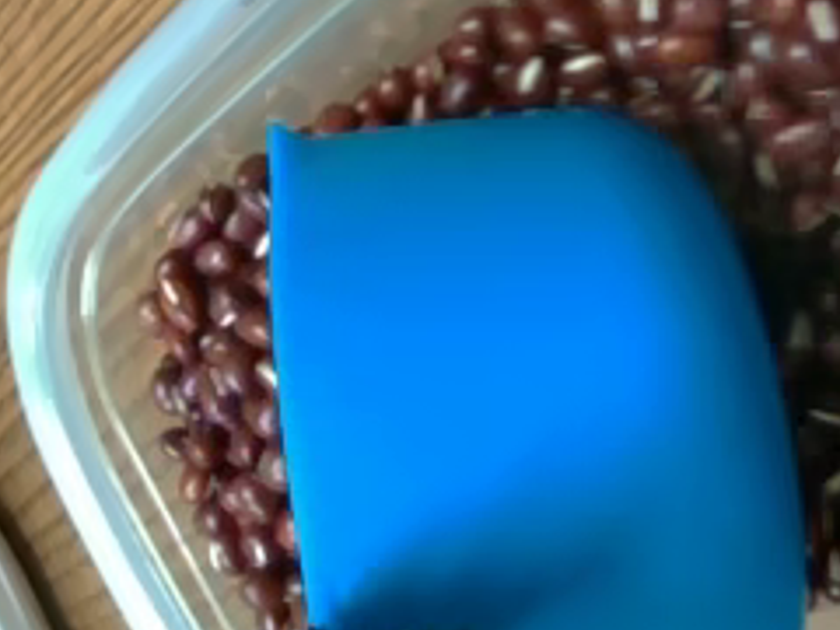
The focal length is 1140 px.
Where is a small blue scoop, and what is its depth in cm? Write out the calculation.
Location: (537, 435)
Endpoints: (295, 487), (785, 424)
Span in pixels = √((785 − 295)² + (487 − 424)²) = 494 px
Actual span ≈ 4.7 cm
Distance = focal length × actual span / span in pixels = 1140 × 4.7 / 494 = 10.8 cm
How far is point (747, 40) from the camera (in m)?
0.125
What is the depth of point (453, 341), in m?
0.105
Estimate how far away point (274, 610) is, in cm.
16.9
